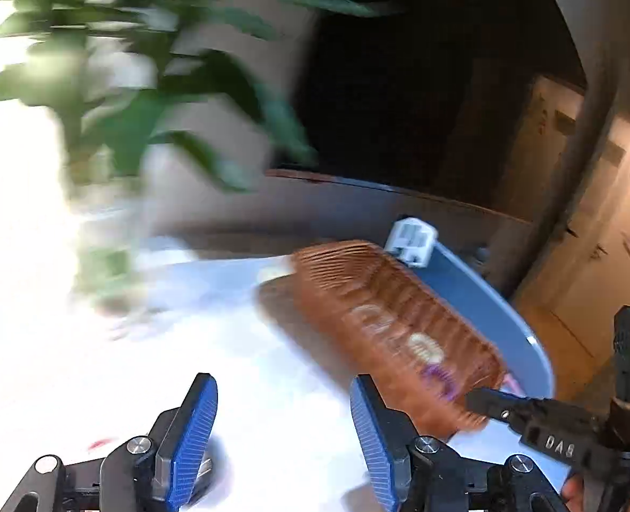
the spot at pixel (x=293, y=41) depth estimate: 33.8 cm.
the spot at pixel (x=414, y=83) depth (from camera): 35.8 cm.
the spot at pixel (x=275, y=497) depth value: 21.3 cm.
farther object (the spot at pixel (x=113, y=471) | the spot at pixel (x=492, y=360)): The spot at pixel (x=492, y=360).
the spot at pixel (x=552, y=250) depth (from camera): 141.0 cm.
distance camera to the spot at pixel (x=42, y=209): 29.2 cm.
